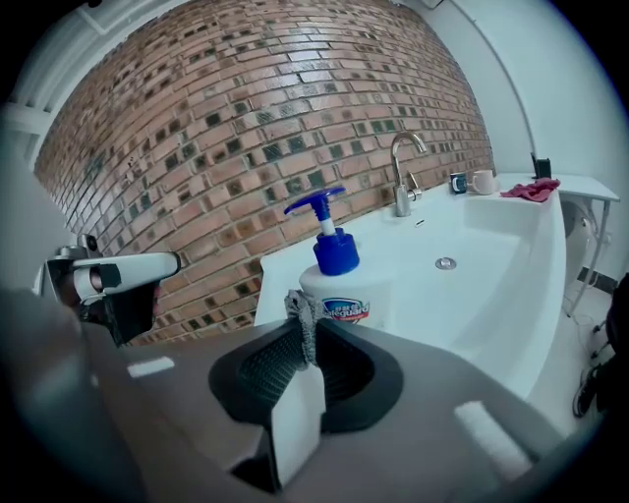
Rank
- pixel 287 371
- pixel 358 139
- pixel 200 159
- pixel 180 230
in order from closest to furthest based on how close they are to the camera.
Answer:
1. pixel 287 371
2. pixel 200 159
3. pixel 180 230
4. pixel 358 139

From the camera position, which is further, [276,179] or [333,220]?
[333,220]

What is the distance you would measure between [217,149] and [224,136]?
4.8 centimetres

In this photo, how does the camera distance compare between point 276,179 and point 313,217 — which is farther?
point 313,217

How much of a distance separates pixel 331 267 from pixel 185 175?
531 millimetres

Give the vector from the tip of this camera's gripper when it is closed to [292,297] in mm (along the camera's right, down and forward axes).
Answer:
(-9, -12, 8)

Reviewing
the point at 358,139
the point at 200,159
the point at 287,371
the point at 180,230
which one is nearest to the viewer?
the point at 287,371

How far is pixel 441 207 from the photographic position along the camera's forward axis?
441 millimetres

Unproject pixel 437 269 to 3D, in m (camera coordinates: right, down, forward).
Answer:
(0.366, 0.067, 0.353)

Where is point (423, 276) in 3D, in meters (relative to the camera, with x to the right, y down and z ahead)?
(0.308, 0.083, 0.350)

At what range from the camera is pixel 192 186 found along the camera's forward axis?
363 millimetres

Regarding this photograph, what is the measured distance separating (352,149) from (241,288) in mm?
605

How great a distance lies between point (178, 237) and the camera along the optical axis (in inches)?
15.26

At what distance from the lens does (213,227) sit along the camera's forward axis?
40.9 centimetres

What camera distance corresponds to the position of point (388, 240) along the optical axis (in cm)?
39.7

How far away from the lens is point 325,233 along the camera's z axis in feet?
0.326

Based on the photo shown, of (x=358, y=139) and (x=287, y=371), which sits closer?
(x=287, y=371)

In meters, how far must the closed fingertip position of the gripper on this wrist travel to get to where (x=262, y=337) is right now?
0.040

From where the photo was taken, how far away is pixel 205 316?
0.468 metres

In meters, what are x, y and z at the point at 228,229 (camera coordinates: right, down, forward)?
(-0.257, -0.054, 0.421)

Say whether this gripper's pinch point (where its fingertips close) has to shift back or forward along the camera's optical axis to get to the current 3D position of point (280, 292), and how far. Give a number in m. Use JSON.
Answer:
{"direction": "forward", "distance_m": 0.215}

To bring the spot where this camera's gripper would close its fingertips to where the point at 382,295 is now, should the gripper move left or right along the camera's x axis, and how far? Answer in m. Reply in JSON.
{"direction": "right", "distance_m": 0.054}

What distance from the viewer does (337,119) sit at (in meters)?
0.401

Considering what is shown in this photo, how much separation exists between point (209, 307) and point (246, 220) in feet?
1.173

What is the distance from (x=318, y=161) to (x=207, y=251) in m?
0.455

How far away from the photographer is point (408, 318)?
0.919 ft

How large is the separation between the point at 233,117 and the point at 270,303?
538mm
